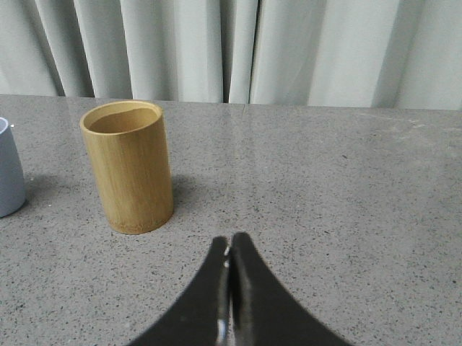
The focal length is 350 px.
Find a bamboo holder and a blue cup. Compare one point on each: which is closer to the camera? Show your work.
Bamboo holder: pixel (131, 176), depth ~ 35.5 cm
Blue cup: pixel (11, 176), depth ~ 41.1 cm
Depths: 35.5 < 41.1
Closer to the camera: bamboo holder
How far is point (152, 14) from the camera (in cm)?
66.6
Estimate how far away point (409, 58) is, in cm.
65.9
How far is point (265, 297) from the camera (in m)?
0.076
